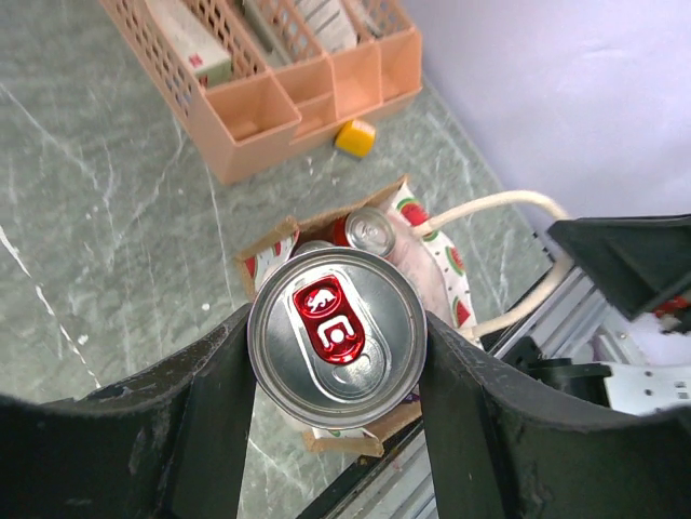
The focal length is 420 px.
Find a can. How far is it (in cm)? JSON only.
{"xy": [337, 327], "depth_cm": 12.3}
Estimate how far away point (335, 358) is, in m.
0.122
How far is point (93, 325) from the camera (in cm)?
38.8
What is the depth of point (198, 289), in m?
0.437
